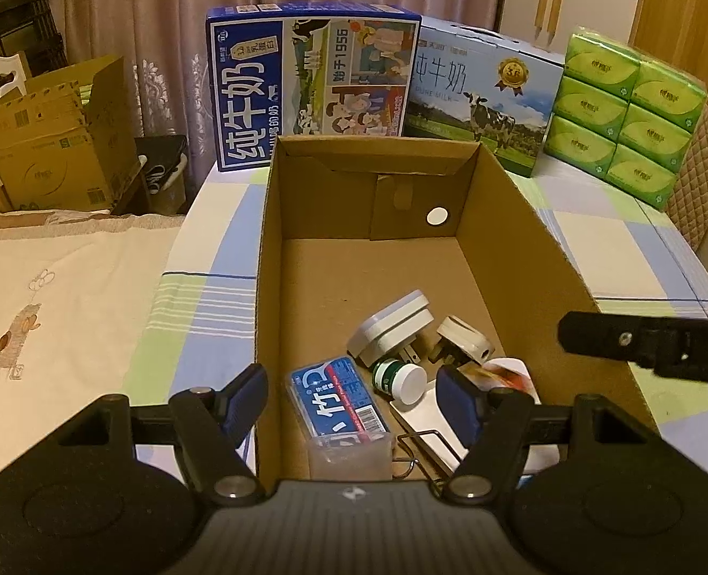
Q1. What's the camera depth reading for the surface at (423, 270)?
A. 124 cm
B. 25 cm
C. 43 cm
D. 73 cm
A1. C.

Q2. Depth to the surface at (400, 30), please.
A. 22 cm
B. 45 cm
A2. B.

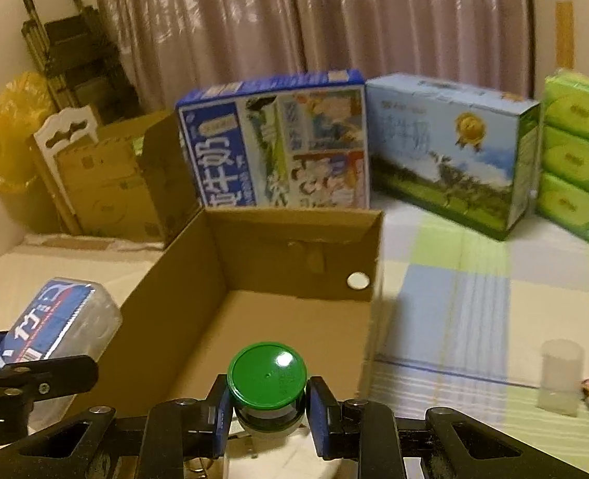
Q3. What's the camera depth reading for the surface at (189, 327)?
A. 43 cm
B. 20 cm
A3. A.

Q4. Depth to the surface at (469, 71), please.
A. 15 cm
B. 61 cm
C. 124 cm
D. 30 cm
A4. C.

